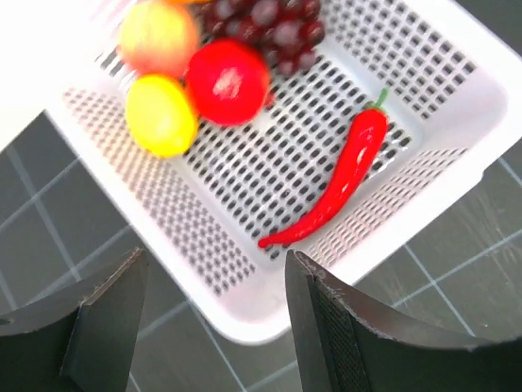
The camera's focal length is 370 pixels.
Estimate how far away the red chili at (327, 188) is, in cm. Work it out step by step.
Physical size ~ 13.9 cm
Edges: (285, 244), (384, 115)
Apparent size = sqrt((384 - 285)**2 + (244 - 115)**2) = 163 px
Depth = focal length * physical size / apparent size = 370 * 13.9 / 163 = 31.6 cm
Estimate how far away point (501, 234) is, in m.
0.311
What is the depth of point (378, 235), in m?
0.248
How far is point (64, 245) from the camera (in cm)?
44.7
